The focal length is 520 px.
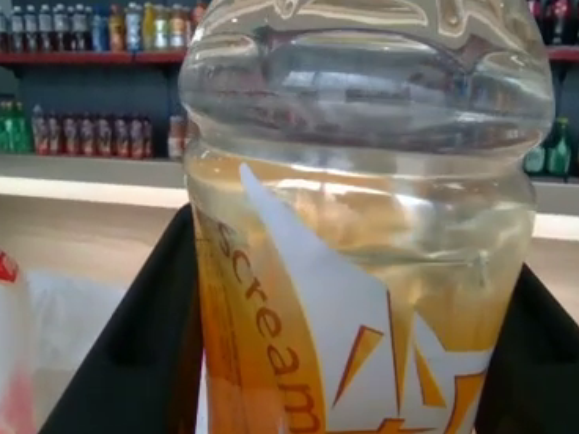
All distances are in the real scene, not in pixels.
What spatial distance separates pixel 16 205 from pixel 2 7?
1.675m

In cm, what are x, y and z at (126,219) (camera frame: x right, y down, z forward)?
(-18.6, 0.3, 59.5)

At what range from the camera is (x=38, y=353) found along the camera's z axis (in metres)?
0.398

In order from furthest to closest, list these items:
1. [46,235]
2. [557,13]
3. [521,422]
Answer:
[557,13]
[46,235]
[521,422]

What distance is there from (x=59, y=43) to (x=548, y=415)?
77.71 inches

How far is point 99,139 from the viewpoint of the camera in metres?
1.758

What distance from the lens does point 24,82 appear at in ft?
6.361

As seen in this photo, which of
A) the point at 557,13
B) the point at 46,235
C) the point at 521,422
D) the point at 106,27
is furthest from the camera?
the point at 106,27

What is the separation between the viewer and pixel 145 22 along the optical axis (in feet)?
5.626

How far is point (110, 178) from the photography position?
0.513 meters

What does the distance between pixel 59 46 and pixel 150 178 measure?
59.44 inches

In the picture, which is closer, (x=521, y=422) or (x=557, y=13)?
(x=521, y=422)

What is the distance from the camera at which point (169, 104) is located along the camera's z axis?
1.855 meters

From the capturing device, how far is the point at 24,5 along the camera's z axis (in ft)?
6.306

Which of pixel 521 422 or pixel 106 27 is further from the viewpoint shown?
pixel 106 27

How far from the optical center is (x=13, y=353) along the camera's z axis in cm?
28.8

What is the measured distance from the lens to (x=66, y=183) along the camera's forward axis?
503 millimetres

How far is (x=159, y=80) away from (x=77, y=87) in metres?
0.322

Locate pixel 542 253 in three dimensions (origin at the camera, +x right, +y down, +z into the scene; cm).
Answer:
(22.9, 3.4, 46.9)

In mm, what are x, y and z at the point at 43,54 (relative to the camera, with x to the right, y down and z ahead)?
(-830, -549, 1763)

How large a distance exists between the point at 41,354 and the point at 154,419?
0.382 meters

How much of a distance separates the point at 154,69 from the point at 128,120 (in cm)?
21.5

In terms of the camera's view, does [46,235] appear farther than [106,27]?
No
